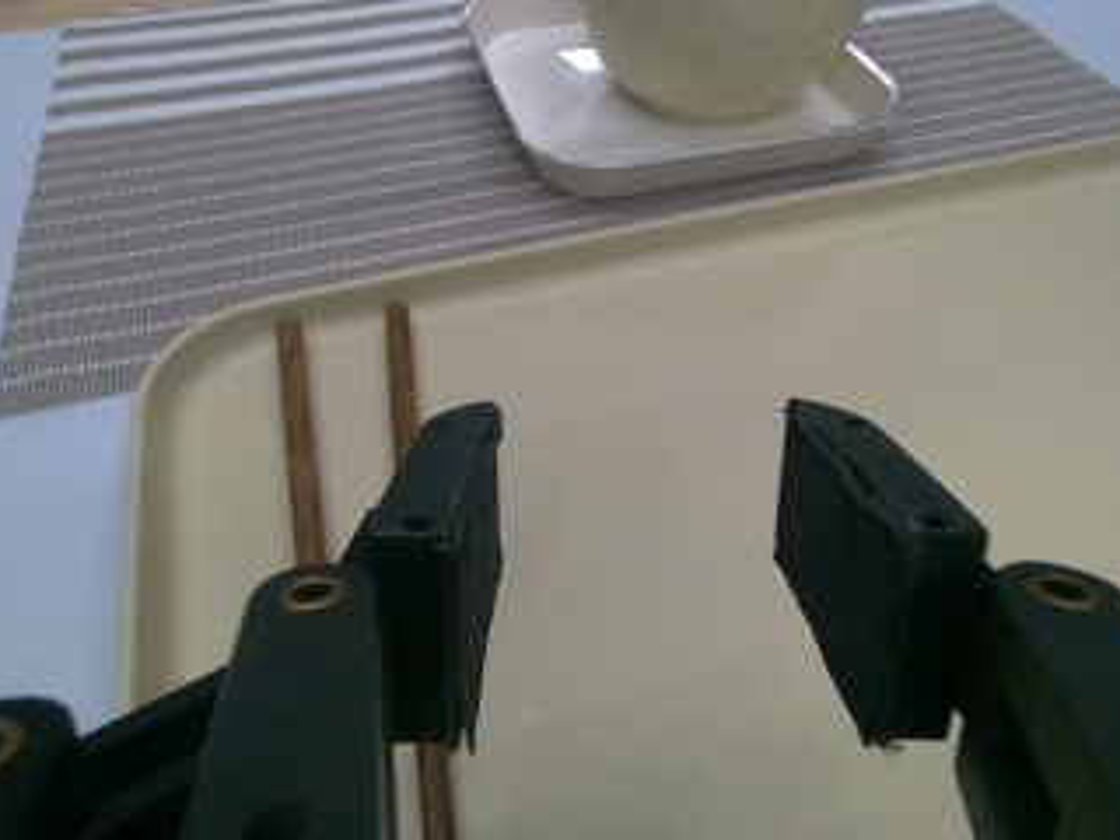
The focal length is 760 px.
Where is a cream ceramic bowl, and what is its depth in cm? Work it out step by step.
Position in the image: (715, 61)
Edge pixels: (603, 61), (831, 61)
Apparent size = 831 - 603 = 228 px
True size ~ 8.4 cm
Distance = focal length * true size / apparent size = 760 * 8.4 / 228 = 28.0 cm
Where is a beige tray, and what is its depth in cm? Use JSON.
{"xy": [1041, 306], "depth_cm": 23.9}
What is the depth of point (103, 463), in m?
0.20
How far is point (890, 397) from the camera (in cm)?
21.4
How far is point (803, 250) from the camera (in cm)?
25.4
